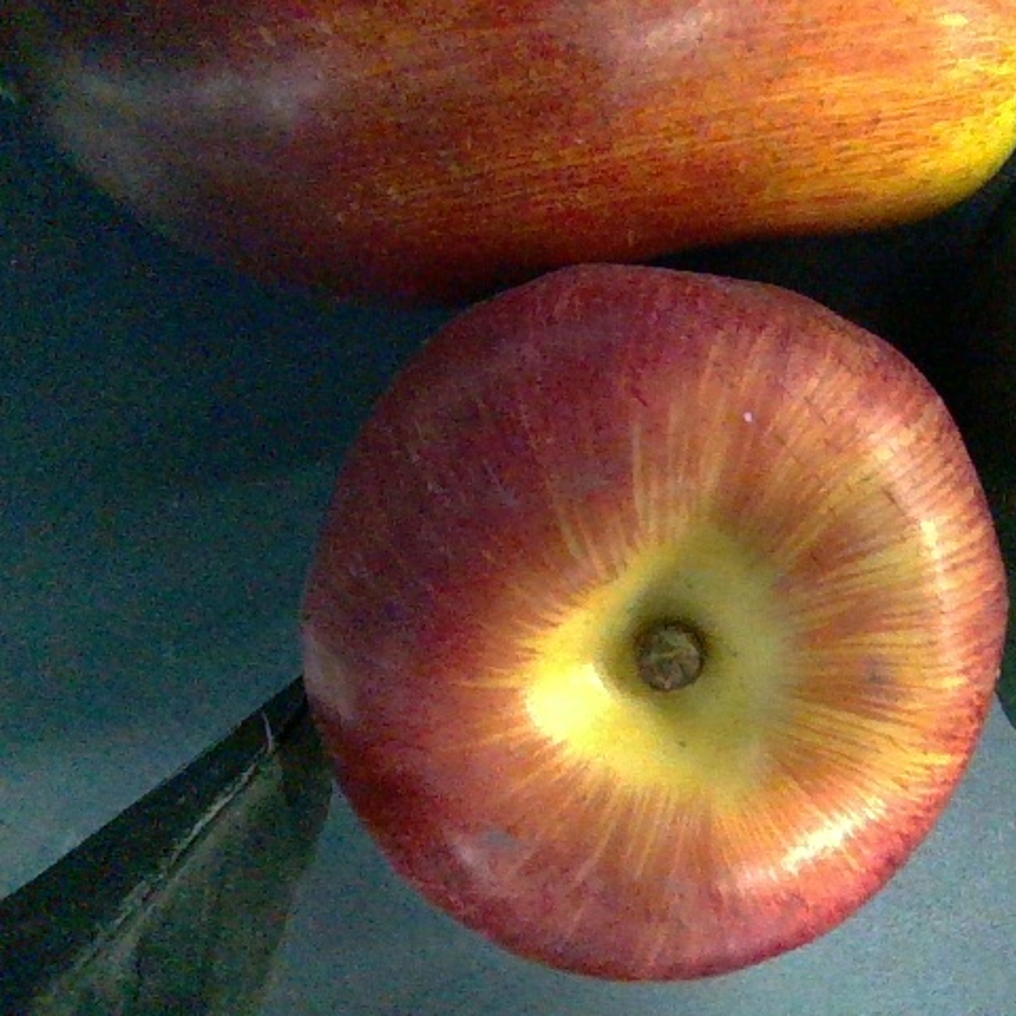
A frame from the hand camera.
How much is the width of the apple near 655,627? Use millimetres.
Somewhere near 62 millimetres.
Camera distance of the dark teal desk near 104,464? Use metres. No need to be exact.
That's 0.14 metres.
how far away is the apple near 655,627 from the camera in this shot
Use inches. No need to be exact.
I'd estimate 3 inches.
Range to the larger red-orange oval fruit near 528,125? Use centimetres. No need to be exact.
Looks like 8 centimetres.
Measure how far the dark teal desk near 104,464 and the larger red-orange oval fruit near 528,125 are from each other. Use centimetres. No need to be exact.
10 centimetres
